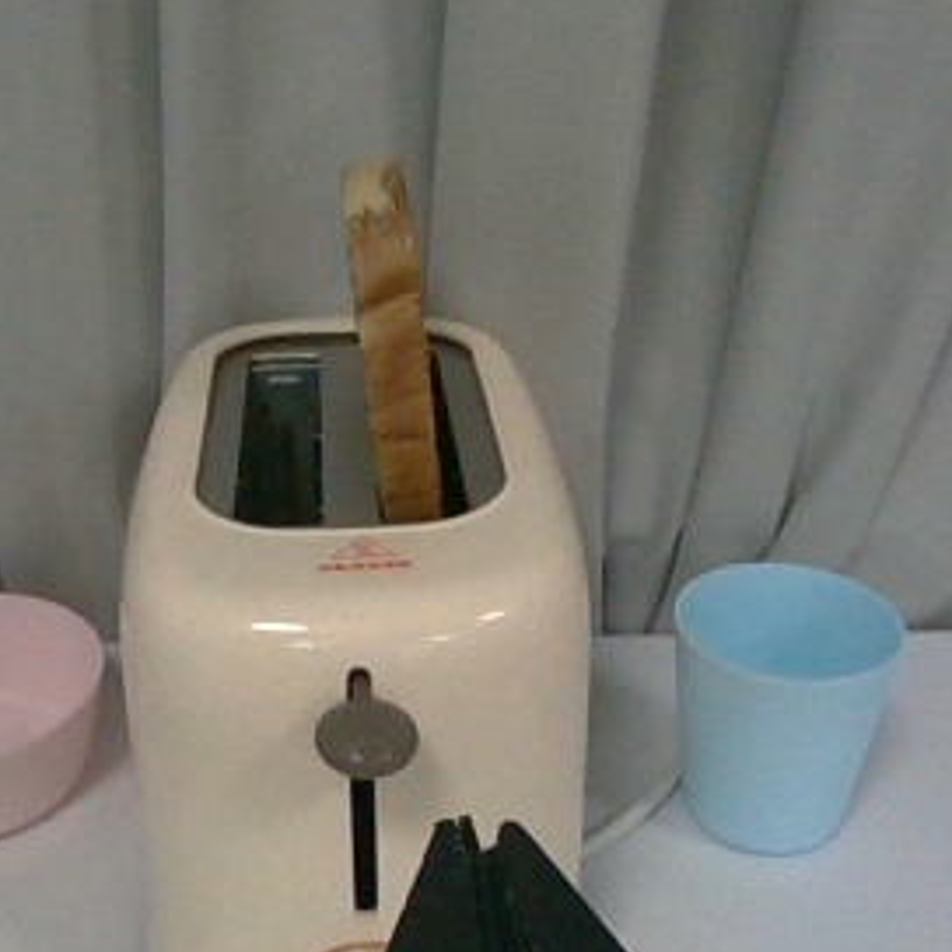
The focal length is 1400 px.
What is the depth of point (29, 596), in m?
0.57
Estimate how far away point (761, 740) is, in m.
0.47
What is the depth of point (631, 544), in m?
0.59
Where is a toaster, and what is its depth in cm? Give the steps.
Location: (344, 677)
Opposite edges: (127, 691), (586, 691)
Size in pixels = 586 - 127 = 459 px
Real size ≈ 12.2 cm
Depth = focal length * real size / size in pixels = 1400 * 12.2 / 459 = 37.2 cm
